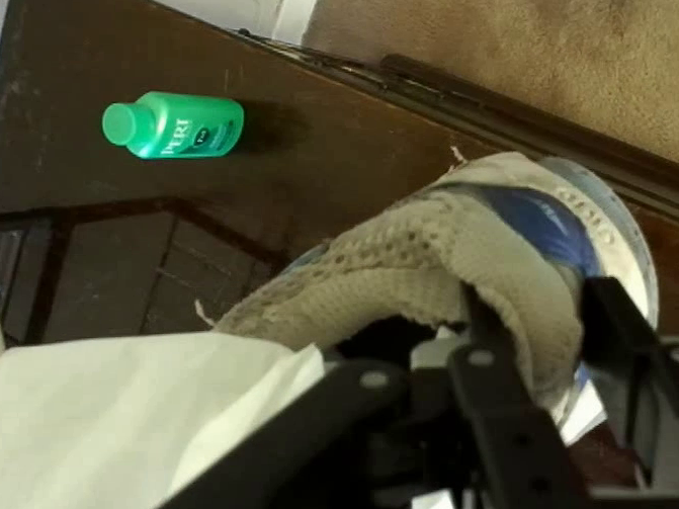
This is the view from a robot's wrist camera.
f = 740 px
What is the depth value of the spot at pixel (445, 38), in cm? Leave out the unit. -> 126.4
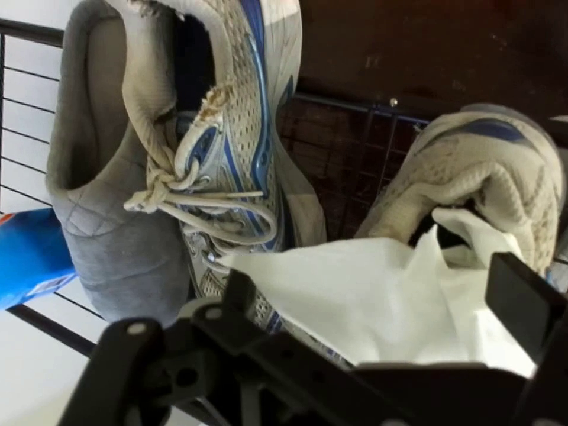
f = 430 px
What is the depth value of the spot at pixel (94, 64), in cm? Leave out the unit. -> 32.8
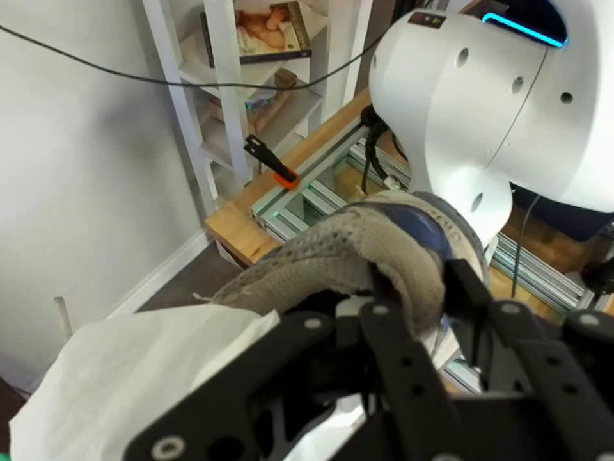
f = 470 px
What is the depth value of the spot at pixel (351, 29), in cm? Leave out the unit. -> 101.9
